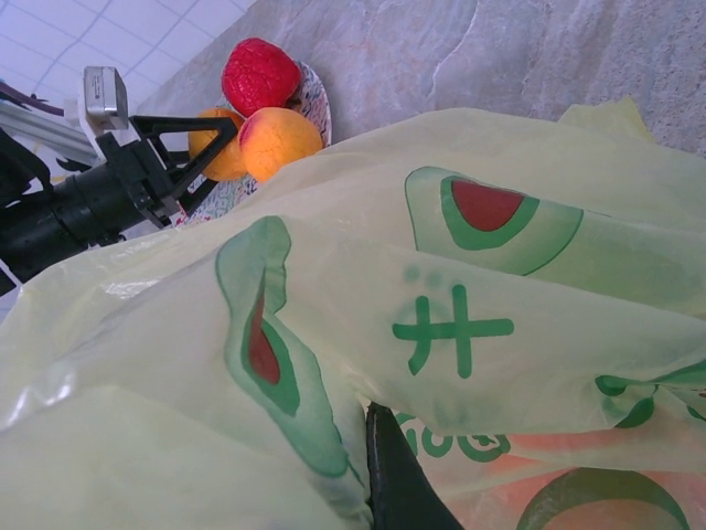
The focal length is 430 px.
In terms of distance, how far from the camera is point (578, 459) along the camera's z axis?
174 millimetres

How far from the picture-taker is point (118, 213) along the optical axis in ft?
1.102

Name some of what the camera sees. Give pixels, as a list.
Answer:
- bag (463, 276)

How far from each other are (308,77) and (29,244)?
0.261 m

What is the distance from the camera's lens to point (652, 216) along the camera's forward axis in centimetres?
18.7

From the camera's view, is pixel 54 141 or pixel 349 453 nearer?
pixel 349 453

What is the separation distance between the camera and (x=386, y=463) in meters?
0.073

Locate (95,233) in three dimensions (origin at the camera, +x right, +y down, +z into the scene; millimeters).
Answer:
(-207, -25, 339)

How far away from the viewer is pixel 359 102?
345 millimetres

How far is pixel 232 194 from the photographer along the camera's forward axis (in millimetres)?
433

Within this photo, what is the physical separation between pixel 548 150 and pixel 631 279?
80 mm

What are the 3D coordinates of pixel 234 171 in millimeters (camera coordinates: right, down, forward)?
(-109, -83, 383)

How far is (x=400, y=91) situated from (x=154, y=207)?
21.0cm

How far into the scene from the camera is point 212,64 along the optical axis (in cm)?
54.4

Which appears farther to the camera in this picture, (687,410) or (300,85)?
(300,85)

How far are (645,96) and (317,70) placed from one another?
0.273m

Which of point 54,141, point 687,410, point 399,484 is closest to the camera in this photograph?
point 399,484

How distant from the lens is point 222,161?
0.372m
